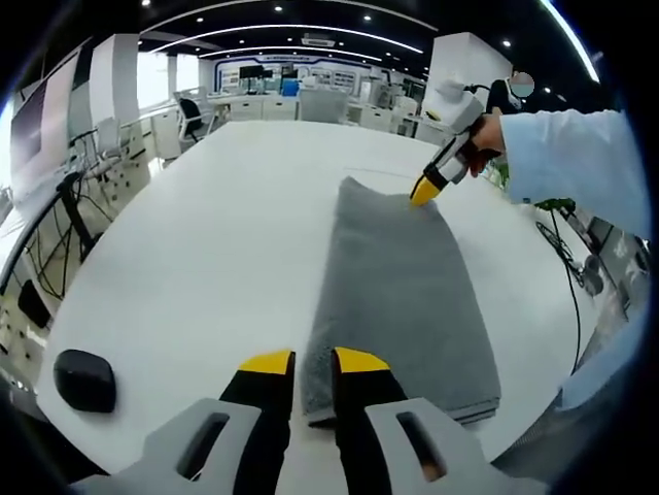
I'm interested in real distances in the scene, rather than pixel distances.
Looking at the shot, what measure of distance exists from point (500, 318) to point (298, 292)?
0.266m

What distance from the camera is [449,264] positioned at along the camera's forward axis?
0.267 meters

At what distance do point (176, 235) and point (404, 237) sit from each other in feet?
1.049

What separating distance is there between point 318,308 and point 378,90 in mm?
4017

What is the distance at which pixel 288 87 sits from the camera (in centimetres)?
268.7

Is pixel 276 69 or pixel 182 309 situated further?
pixel 276 69

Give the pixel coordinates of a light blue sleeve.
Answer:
(571,155)

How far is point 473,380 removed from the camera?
0.469 feet

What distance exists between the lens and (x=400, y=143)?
0.817 meters

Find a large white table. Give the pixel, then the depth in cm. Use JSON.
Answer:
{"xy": [206, 227], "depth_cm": 27.1}

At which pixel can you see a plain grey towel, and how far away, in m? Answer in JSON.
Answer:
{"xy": [400, 294], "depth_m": 0.223}

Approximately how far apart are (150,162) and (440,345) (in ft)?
11.959

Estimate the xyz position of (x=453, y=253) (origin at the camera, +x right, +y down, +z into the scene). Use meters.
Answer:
(0.195, 0.002, 0.288)

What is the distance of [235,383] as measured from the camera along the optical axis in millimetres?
71

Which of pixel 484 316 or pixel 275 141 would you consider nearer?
pixel 484 316

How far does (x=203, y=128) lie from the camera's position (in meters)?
1.829

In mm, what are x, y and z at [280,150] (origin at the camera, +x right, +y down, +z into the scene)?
(-116, -275, 539)

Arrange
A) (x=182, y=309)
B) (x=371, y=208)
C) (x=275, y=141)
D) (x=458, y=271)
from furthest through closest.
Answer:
(x=275, y=141)
(x=371, y=208)
(x=458, y=271)
(x=182, y=309)

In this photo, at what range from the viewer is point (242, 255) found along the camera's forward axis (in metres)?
0.242

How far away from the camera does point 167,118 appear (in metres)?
2.104
